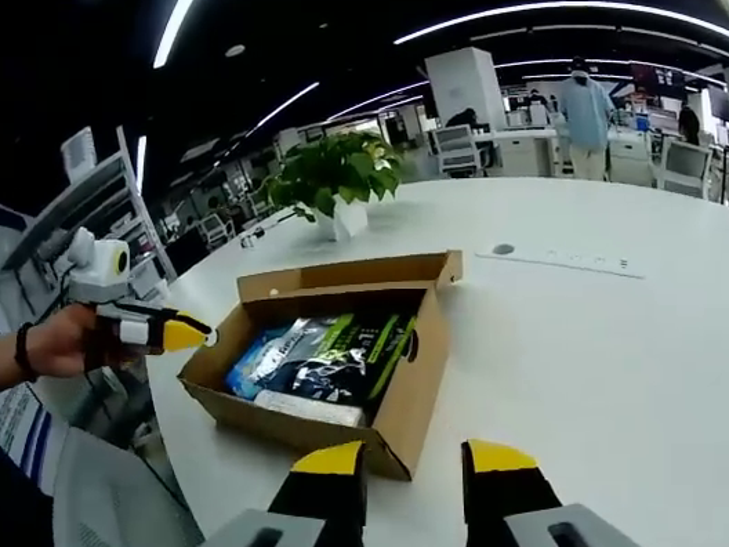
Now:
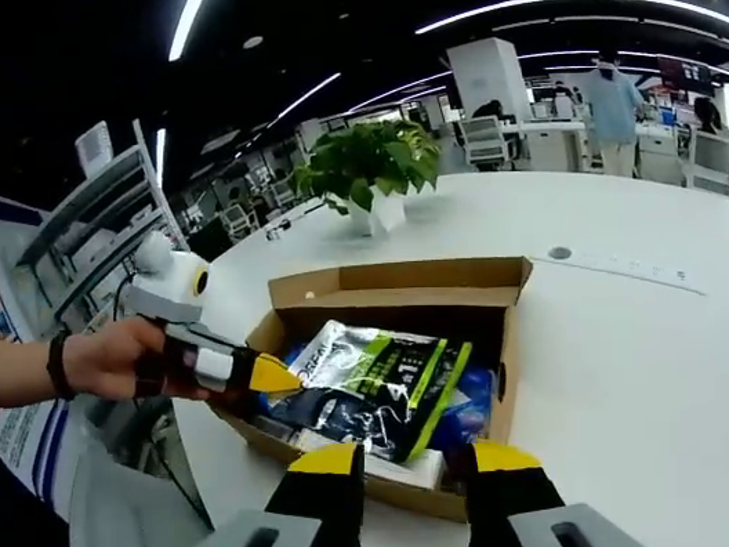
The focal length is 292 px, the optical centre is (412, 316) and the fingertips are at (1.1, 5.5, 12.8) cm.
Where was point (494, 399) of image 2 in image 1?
[406, 361]
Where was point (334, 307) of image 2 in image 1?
[289, 297]
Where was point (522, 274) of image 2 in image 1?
[444, 262]
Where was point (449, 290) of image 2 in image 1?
[393, 283]
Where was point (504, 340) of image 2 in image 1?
[418, 313]
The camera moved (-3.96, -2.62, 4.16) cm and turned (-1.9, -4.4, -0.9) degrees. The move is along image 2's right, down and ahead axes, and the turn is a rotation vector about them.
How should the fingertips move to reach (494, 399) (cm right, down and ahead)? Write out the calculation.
Same point in image 1: (406, 361)
Lens distortion: too large to triangulate
Depth ≈ 17.3 cm
Right of the camera ≈ 5.2 cm
Down from the camera ≈ 5.2 cm
Offset = (right, down, depth) - fingertips = (5.2, 5.2, 17.3) - (1.1, 5.5, 12.8) = (4.1, -0.3, 4.5) cm
Would closing now pinch that exact spot? no
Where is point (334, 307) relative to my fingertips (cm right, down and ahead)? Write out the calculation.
Same point in image 1: (289, 297)
Lens distortion: small
Corrected for the turn = (289, 297) rotated by (1.9, 4.4, 0.9) degrees = (315, 286)
Parallax in y = 286 - 307 = -21 px
Pixels from centre = 286 - 316 = -30 px
Depth = (focal length * move down - pixels from centre * move ahead) / parallax = (292 * (-2.62) - (-30) * 4.16) / (-21) = (-765.04 - (-124.8)) / (-21) = -640.24 / (-21) = 30.5 cm
Right of the camera ≈ -8.4 cm
Down from the camera ≈ -1.0 cm
Offset = (right, down, depth) - fingertips = (-8.4, -1.0, 30.5) - (1.1, 5.5, 12.8) = (-9.5, -6.5, 17.7) cm
Would closing now pinch that exact spot? no
